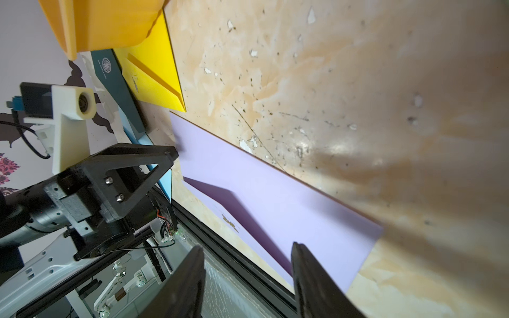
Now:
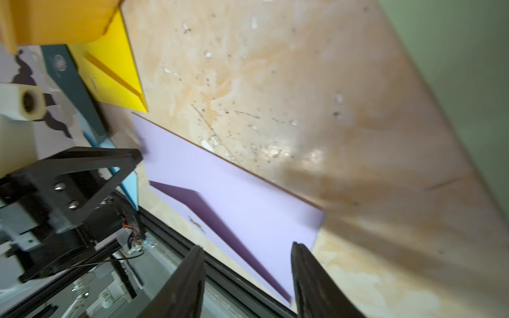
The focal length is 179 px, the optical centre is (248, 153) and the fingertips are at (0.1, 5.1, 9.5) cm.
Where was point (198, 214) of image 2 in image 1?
[233, 213]
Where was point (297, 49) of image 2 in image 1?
[364, 44]
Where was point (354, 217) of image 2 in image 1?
[423, 237]
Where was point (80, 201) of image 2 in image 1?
[125, 194]
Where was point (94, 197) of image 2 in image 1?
[136, 191]
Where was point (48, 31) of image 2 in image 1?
[100, 37]
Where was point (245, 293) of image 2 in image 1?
[276, 295]
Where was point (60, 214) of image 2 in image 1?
[109, 205]
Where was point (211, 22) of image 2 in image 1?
[260, 19]
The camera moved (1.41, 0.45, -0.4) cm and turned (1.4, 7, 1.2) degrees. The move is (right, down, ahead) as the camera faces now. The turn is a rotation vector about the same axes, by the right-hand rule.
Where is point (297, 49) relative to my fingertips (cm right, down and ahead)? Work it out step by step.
Same point in image 1: (364, 44)
Lens distortion: small
Corrected for the turn = (364, 44) rotated by (-1.4, -7, -1.2) degrees = (332, 55)
Disparity in x = 332 - 297 = 35 px
Pixels from centre = 332 - 248 = 84 px
Depth = (focal length * move right - pixels from centre * move ahead) / disparity = (179 * 1.41 - 84 * (-0.4)) / 35 = (252.39 - (-33.6)) / 35 = 285.99 / 35 = 8.2 cm
Right of the camera ~ 2.2 cm
Down from the camera ~ -4.4 cm
Offset = (right, down, depth) - fingertips = (2.2, -4.4, 8.2) - (0.1, 5.1, 9.5) = (2.1, -9.5, -1.3) cm
Between the fingers? no
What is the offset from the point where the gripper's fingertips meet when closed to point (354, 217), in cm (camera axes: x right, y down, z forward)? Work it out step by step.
Same point in image 1: (423, 237)
Lens distortion: small
Corrected for the turn = (423, 237) rotated by (-1.4, -7, -1.2) degrees = (388, 230)
Disparity in x = 388 - 354 = 34 px
Pixels from centre = 388 - 248 = 140 px
Depth = (focal length * move right - pixels from centre * move ahead) / disparity = (179 * 1.41 - 140 * (-0.4)) / 34 = (252.39 - (-56)) / 34 = 308.39 / 34 = 9.1 cm
Right of the camera ~ 5.4 cm
Down from the camera ~ 3.0 cm
Offset = (right, down, depth) - fingertips = (5.4, 3.0, 9.1) - (0.1, 5.1, 9.5) = (5.3, -2.1, -0.4) cm
Between the fingers? no
